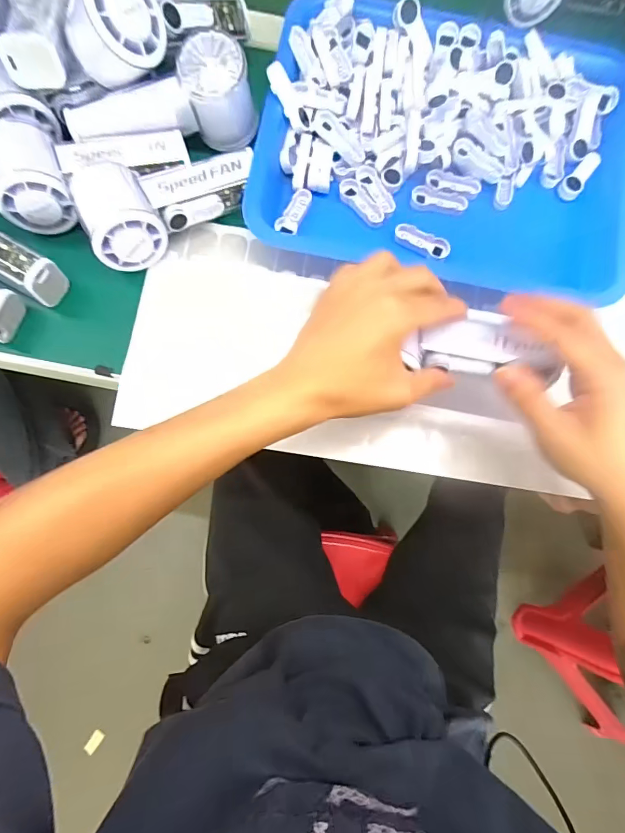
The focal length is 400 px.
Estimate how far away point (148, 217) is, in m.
0.31
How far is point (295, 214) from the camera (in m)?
0.35
